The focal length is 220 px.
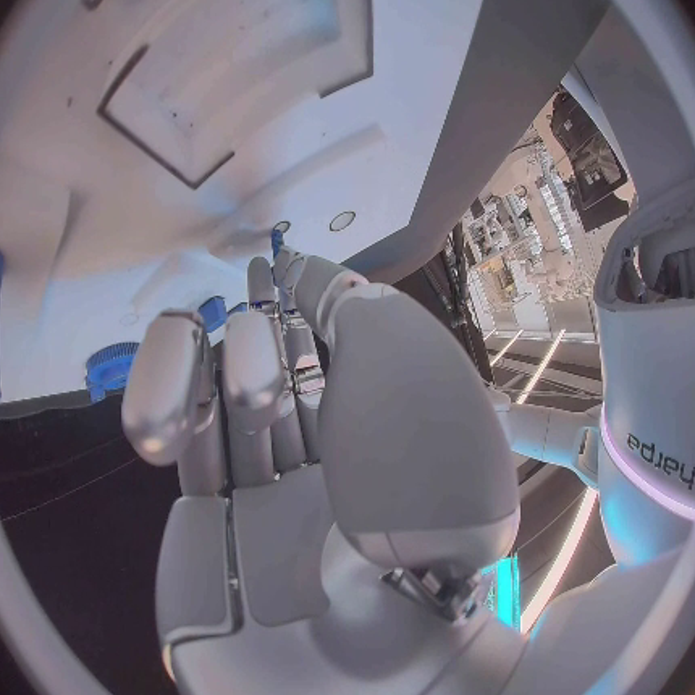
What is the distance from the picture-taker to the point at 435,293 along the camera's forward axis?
26.55 inches

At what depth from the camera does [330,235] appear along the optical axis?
17.4cm

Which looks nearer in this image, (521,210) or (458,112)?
(458,112)

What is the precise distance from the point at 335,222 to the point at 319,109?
0.092 meters

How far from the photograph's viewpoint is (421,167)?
0.144 metres

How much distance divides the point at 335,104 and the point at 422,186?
0.137 m

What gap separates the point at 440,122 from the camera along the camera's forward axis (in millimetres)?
102

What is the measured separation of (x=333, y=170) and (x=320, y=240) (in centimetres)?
6.9

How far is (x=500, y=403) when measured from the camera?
0.387 m

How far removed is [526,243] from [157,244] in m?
3.629

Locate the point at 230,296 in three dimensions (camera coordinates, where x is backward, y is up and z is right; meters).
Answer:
(-0.171, 0.034, -0.101)

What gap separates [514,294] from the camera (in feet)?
8.782

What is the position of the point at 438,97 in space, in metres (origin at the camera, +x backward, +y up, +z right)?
(-0.083, 0.110, 0.051)

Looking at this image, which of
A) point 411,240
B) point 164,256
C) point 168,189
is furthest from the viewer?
point 411,240

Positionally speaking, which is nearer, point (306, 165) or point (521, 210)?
point (306, 165)

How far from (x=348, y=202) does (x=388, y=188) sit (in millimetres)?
37

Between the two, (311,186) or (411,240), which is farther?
(411,240)

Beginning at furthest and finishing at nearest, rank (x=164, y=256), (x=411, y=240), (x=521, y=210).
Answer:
1. (x=521, y=210)
2. (x=411, y=240)
3. (x=164, y=256)

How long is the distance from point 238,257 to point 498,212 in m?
3.563

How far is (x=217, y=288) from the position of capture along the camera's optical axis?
0.488 ft

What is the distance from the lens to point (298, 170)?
0.304 ft

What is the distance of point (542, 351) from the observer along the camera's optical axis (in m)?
3.011

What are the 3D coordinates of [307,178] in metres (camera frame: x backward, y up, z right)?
(-0.102, 0.072, -0.021)
